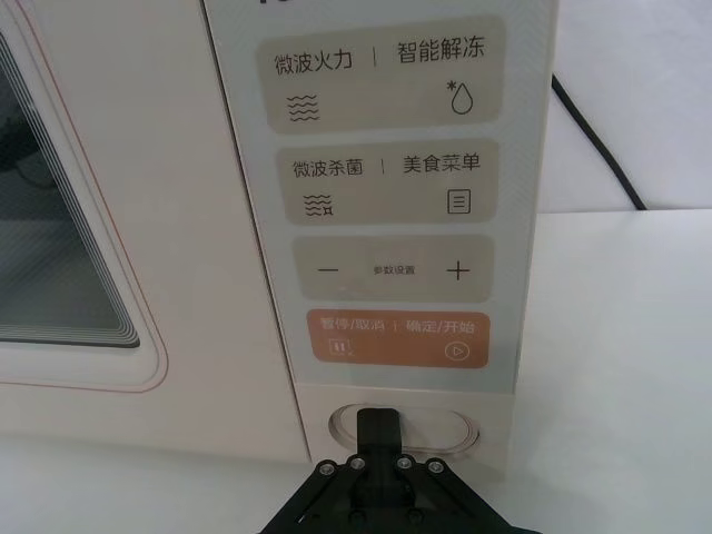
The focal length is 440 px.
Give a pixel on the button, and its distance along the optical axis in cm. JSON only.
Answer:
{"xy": [438, 432], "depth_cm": 16.5}

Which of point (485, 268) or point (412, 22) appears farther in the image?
point (485, 268)

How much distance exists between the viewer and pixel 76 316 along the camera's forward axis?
0.178 meters

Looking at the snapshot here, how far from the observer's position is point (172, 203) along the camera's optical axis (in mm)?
134

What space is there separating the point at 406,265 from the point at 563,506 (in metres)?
0.132

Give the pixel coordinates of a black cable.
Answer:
[601,145]

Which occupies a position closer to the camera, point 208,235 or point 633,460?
point 208,235

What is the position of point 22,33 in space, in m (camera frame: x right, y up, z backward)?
(-0.090, 0.064, -0.116)

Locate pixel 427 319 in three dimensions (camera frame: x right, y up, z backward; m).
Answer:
(0.022, -0.015, -0.139)

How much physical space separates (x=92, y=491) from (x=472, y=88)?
24.0 centimetres

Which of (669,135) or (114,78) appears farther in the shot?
(669,135)

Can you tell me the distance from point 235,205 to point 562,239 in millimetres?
326

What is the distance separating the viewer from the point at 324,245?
13.1 cm

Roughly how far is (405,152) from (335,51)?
2.9 centimetres

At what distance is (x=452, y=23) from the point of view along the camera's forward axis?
9.6cm

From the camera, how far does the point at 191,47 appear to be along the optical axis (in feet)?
0.357

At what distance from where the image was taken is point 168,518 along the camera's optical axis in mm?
193

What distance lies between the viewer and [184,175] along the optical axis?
128 millimetres

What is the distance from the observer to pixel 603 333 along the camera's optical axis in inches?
10.61

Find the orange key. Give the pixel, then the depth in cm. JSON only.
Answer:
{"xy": [398, 337], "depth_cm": 14.4}
